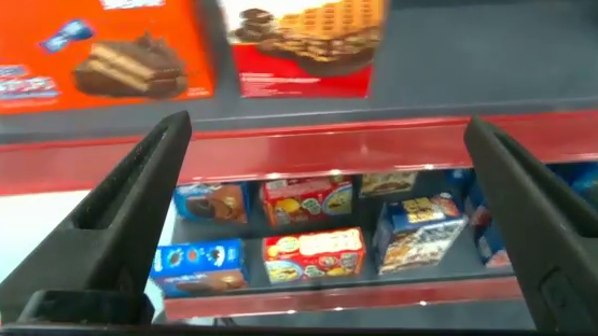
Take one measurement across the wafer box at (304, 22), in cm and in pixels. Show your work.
Actual size ≈ 9.9 cm
Edge pixels: (225, 22), (384, 22)
Size in the image = 384 − 225 = 159 px
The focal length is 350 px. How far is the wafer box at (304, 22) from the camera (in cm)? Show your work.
Distance from the camera = focal length × actual size ÷ size in the image = 350 × 9.9 ÷ 159 = 21.8 cm
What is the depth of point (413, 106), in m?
0.27
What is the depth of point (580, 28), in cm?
32.5
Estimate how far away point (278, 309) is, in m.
0.58
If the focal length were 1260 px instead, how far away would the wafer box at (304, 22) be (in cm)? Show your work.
Distance from the camera = focal length × actual size ÷ size in the image = 1260 × 9.9 ÷ 159 = 78.5 cm
